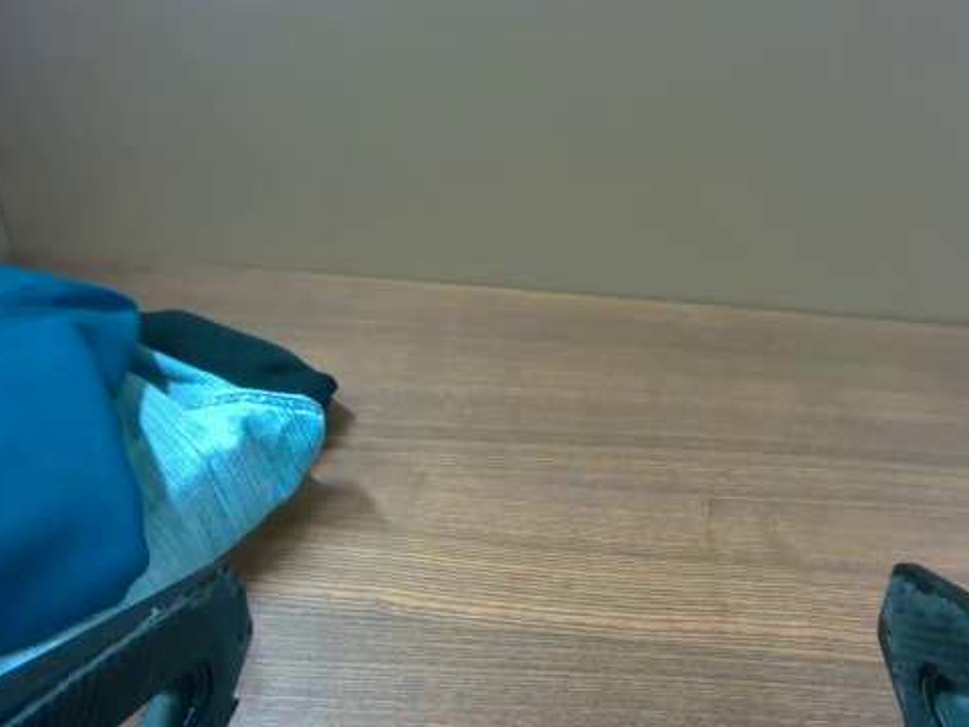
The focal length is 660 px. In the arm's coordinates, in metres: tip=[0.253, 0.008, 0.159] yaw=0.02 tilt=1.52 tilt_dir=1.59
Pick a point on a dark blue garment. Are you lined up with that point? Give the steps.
Dark blue garment: pixel (15, 465)
Going straight down, the gripper lands: below the image
Gap right in the image ≈ -0.190 m
Gap up in the image ≈ 0.115 m
Image right, in the arm's axes = (cos(yaw), sin(yaw)) = (cos(0.02), sin(0.02)) = (1.000, 0.020)
Image up, in the arm's axes = (-sin(yaw), cos(yaw)) = (-0.020, 1.000)
Move = gap right · image right + gap up · image up = -0.190 · (1.000, 0.020) + 0.115 · (-0.020, 1.000) = (-0.192, 0.111) m
New position = tip + move = (0.253, 0.008) + (-0.192, 0.111) = (0.061, 0.119) m
Length of the move = √((-0.192)² + 0.111²) = 0.222 m
Lined up (within 0.02 m)? 0.222 ≥ 0.02, so no
